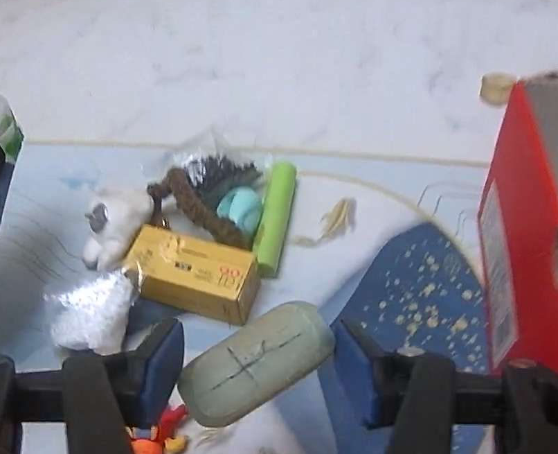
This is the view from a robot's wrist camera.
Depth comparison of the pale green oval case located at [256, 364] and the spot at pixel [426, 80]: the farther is the spot at pixel [426, 80].
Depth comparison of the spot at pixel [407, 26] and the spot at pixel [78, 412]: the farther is the spot at pixel [407, 26].
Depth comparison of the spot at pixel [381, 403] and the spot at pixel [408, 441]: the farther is the spot at pixel [381, 403].
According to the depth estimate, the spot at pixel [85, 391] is 7.8cm from the camera.
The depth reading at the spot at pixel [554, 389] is 8.0cm.
